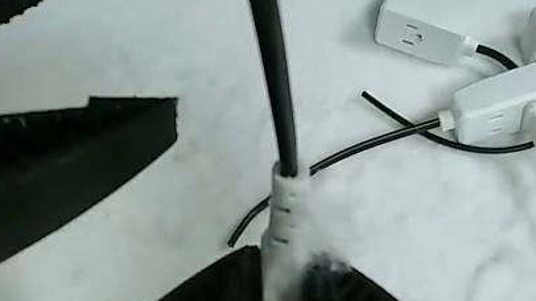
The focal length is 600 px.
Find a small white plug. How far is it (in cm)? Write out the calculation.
Pixel: (411, 28)
Endpoints: (390, 46), (443, 7)
Apparent size = sqrt((443 - 390)^2 + (46 - 7)^2) = 66 px
Physical size: about 3.4 cm
Distance = focal length * physical size / apparent size = 600 * 3.4 / 66 = 30.9 cm
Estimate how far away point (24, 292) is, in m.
0.29
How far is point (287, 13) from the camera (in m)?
0.37
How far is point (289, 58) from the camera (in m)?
0.35
